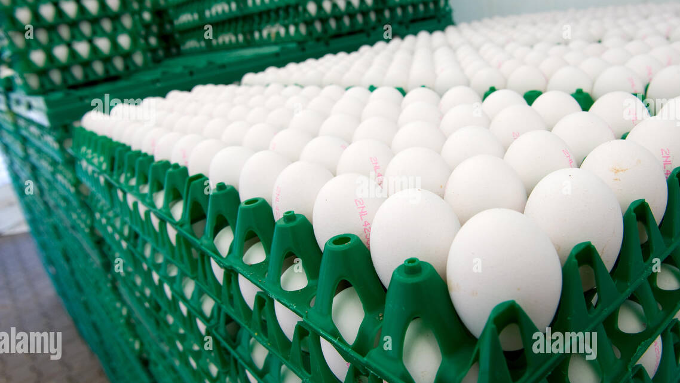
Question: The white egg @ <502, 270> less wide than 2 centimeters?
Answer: No.

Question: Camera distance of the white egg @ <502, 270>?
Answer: 22.2 centimeters.

